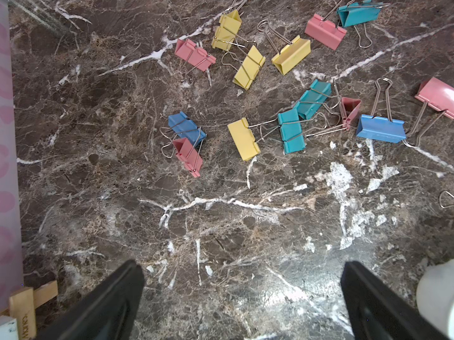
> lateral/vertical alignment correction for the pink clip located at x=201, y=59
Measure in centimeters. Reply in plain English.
Move 5.6 centimetres to the left and 6.2 centimetres up to align with the pink clip located at x=201, y=59.
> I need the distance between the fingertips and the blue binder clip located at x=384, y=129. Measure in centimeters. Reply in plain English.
25.5 centimetres.
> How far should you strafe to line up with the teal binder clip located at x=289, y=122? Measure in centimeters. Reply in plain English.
Maybe 6.3 centimetres to the right.
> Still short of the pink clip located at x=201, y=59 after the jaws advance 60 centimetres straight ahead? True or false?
false
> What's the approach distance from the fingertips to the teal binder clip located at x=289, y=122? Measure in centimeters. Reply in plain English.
About 20.1 centimetres, forward only.
